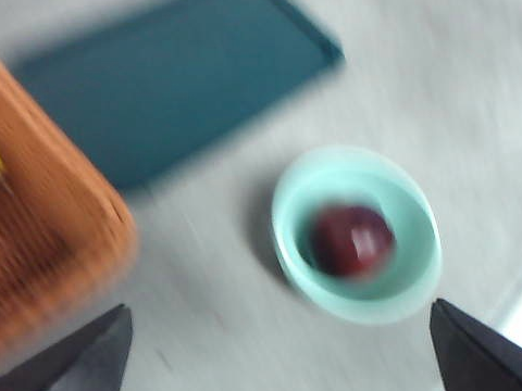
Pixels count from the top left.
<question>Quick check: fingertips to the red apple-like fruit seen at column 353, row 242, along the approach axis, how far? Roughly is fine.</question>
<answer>20 cm</answer>
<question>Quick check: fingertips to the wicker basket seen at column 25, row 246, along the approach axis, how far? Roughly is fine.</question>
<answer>19 cm</answer>
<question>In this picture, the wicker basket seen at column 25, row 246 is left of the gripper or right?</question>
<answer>left</answer>
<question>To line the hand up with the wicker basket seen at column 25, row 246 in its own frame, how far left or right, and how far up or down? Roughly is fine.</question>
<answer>left: 17 cm / down: 7 cm</answer>
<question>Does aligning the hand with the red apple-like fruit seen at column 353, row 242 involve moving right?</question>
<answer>yes</answer>
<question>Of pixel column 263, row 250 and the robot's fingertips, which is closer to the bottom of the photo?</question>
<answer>the robot's fingertips</answer>
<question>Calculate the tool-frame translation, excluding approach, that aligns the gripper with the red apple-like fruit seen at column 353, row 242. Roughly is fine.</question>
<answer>right: 5 cm / down: 8 cm</answer>
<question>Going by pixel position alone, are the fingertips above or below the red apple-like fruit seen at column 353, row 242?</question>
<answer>below</answer>
